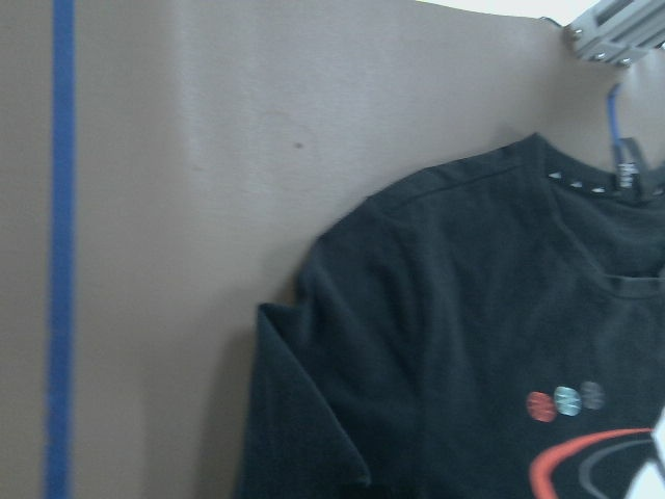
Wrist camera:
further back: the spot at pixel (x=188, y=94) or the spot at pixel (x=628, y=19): the spot at pixel (x=628, y=19)
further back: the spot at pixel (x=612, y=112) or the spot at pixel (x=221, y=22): the spot at pixel (x=612, y=112)
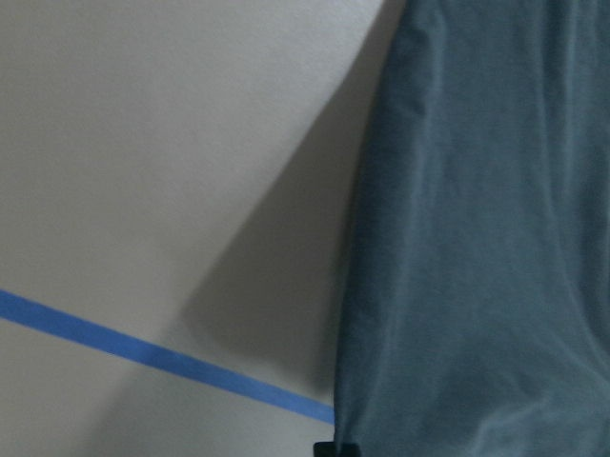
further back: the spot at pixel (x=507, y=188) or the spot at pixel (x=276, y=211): the spot at pixel (x=507, y=188)
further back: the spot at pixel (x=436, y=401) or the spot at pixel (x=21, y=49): the spot at pixel (x=436, y=401)
